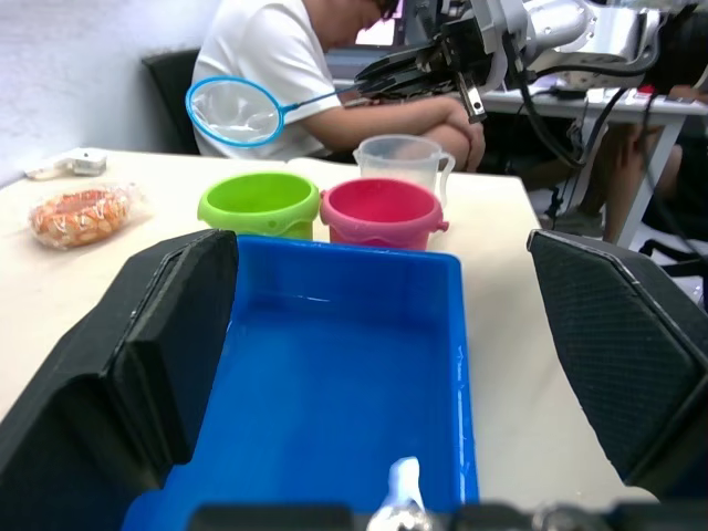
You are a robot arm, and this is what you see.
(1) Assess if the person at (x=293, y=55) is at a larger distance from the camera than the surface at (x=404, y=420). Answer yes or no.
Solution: yes
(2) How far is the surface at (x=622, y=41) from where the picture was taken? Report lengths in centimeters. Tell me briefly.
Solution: The camera sees the surface at (x=622, y=41) at a depth of 32.2 cm.
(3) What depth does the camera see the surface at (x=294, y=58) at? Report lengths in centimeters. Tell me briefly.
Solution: The camera is separated from the surface at (x=294, y=58) by 89.6 cm.
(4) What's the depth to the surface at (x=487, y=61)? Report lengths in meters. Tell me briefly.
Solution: The range from the camera to the surface at (x=487, y=61) is 0.326 m.
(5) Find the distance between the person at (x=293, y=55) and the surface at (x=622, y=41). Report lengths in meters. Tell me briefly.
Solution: The distance of the person at (x=293, y=55) from the surface at (x=622, y=41) is about 0.709 m.
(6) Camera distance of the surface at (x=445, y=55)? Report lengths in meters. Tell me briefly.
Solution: The surface at (x=445, y=55) appears at a camera distance of 0.339 m.
